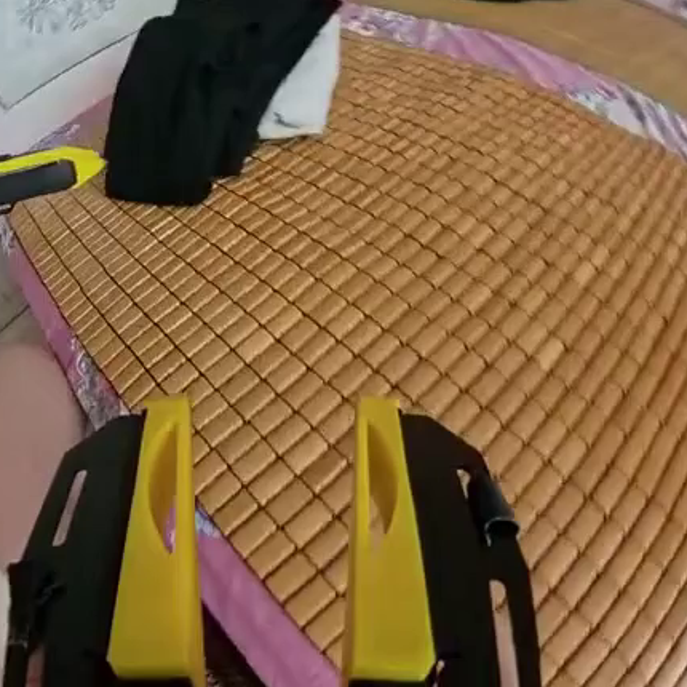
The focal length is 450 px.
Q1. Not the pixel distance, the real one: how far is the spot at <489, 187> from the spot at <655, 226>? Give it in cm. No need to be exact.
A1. 24

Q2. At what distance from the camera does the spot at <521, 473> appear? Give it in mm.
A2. 379

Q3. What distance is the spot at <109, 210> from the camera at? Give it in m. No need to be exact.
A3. 0.66

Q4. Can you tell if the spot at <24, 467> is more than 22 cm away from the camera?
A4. yes

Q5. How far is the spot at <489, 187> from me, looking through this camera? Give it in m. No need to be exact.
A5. 0.59

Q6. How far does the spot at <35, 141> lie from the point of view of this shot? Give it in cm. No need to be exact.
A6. 90

